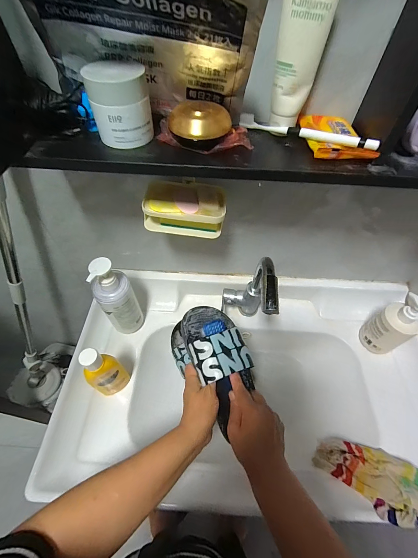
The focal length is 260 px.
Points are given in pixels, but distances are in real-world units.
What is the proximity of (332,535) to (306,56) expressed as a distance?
53.9 centimetres

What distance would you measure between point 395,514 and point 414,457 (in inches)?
6.21

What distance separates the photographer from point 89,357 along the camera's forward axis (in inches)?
17.16

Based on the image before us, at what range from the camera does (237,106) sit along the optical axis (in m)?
0.353

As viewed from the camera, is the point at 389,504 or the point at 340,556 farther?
the point at 389,504

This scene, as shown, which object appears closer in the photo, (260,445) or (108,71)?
(108,71)

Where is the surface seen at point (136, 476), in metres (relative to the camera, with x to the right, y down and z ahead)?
(-0.092, 0.251, 0.329)

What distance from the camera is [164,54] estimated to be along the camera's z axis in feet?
1.008

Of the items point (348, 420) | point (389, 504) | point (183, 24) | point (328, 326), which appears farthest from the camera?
point (328, 326)

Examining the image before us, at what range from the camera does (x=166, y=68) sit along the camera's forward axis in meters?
0.322

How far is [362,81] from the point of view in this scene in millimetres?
336

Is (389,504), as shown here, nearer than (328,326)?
Yes

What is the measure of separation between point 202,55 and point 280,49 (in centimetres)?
9.2

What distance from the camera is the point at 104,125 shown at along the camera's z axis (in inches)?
12.46

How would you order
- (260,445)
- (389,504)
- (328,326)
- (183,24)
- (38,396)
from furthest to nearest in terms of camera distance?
(38,396)
(328,326)
(389,504)
(260,445)
(183,24)

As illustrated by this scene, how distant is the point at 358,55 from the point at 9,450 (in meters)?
1.854

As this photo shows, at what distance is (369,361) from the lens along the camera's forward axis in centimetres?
65.8

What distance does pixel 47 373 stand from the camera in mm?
1077

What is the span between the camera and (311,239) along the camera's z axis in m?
0.671

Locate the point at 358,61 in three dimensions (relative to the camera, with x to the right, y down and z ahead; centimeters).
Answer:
(18.7, -27.0, 32.2)

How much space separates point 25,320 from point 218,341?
2.012ft

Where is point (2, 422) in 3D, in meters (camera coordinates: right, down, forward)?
(-1.016, 0.706, 1.270)

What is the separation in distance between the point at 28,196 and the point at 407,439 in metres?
0.949
